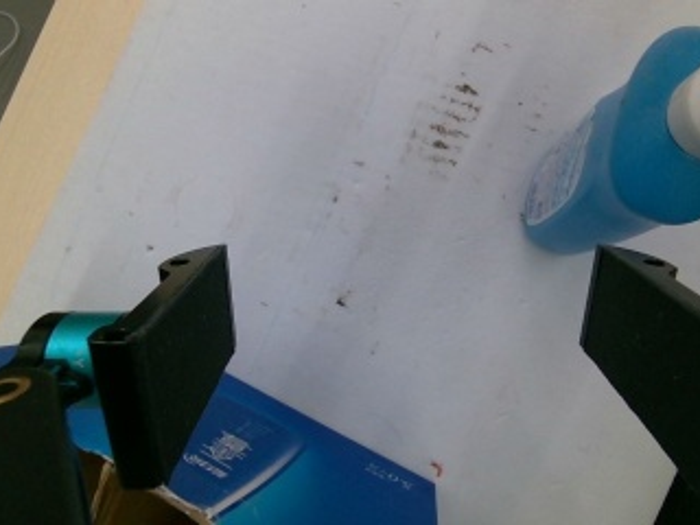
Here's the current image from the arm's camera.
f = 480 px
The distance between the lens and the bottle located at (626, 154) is 17.7 centimetres.
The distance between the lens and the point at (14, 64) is 118.5 centimetres.
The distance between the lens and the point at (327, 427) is 33.9 centimetres.
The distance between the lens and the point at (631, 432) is 31.7 centimetres.
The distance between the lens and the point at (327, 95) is 35.7 centimetres.
